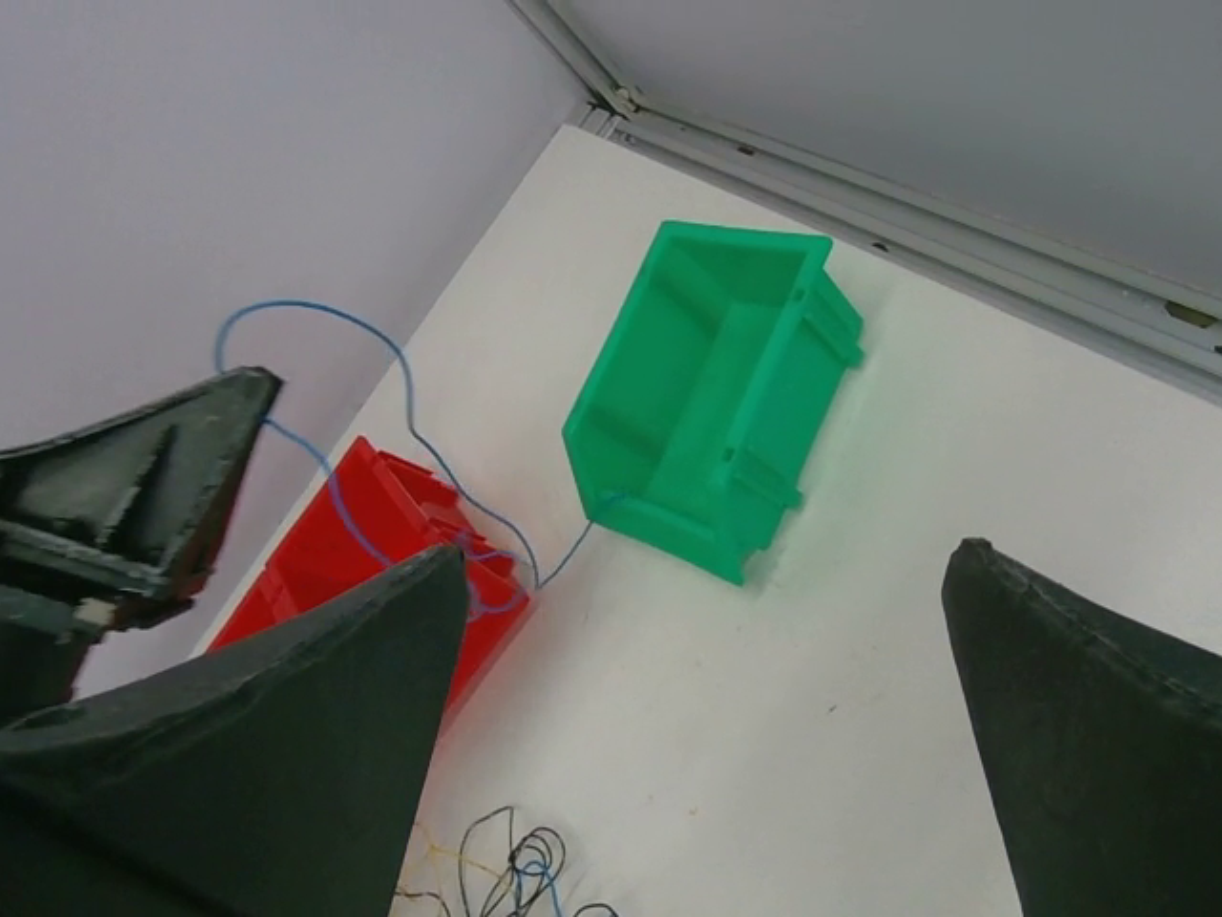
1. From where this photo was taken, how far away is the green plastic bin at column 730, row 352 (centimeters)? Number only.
53.7
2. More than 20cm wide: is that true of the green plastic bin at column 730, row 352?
No
